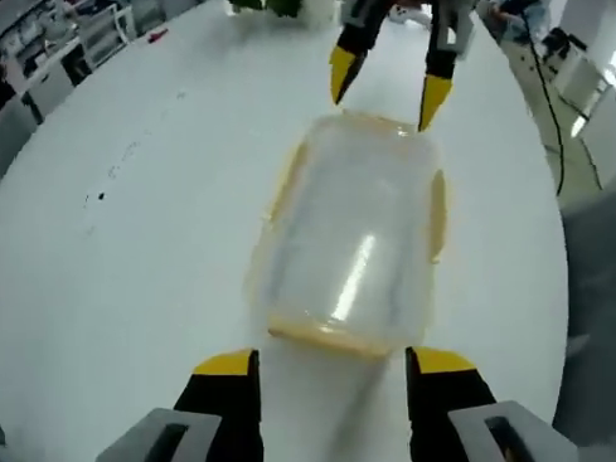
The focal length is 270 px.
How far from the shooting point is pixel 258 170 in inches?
11.10

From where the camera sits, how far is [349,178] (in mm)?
273

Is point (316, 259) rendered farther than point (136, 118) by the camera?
No

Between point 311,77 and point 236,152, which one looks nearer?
point 236,152

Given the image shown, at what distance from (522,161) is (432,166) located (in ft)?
0.56

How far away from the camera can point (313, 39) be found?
455mm

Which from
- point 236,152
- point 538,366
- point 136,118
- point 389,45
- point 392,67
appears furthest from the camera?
point 389,45

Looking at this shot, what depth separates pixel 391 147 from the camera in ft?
0.97

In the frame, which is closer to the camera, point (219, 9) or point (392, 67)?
point (392, 67)

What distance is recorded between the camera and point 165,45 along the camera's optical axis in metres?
0.52

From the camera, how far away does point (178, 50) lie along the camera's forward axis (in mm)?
485

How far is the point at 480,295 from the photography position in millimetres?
209

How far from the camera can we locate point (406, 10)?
20.23 inches

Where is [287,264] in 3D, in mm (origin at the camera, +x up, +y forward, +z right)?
(-29, 231, -18)

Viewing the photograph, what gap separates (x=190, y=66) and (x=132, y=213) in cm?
35.2

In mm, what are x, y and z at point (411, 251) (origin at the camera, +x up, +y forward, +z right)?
(-19, 233, 95)

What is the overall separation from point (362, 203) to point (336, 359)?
0.485 feet

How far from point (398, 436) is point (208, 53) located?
0.68 meters

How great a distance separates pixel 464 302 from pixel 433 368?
0.525ft

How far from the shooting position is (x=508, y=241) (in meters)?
0.23

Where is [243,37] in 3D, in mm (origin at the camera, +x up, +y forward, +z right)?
(441, 484, -160)

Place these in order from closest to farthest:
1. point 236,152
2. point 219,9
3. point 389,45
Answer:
point 236,152 < point 389,45 < point 219,9

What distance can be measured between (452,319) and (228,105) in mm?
383
